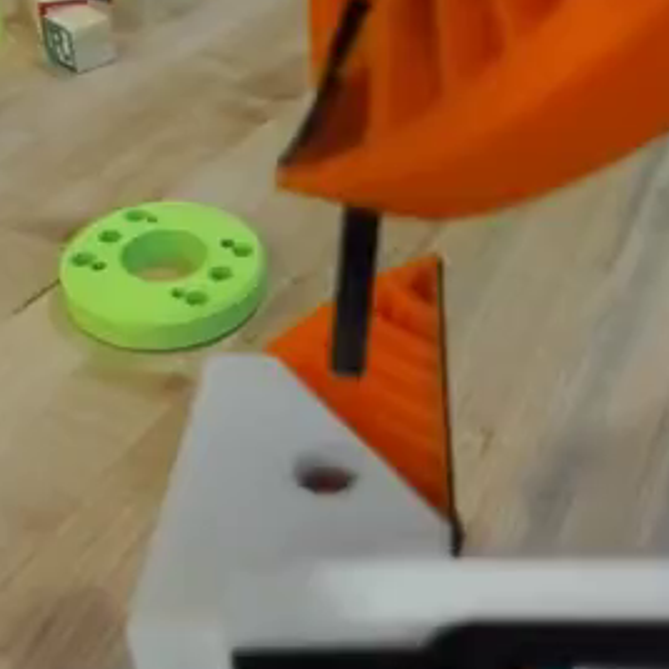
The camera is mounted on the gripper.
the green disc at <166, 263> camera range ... 0.429 metres
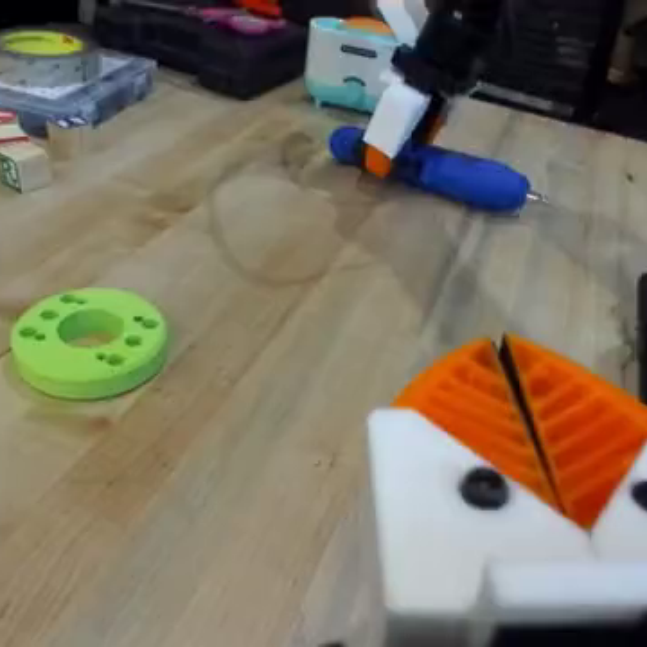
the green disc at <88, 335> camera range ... 0.412 metres
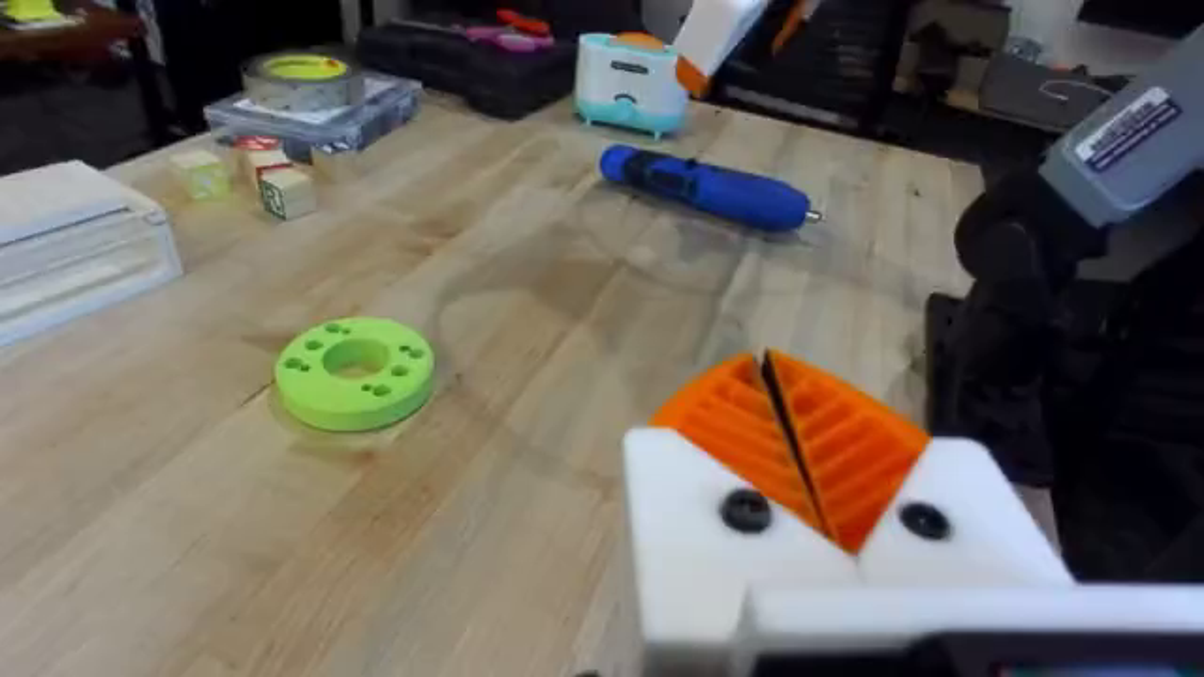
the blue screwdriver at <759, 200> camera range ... 0.624 metres
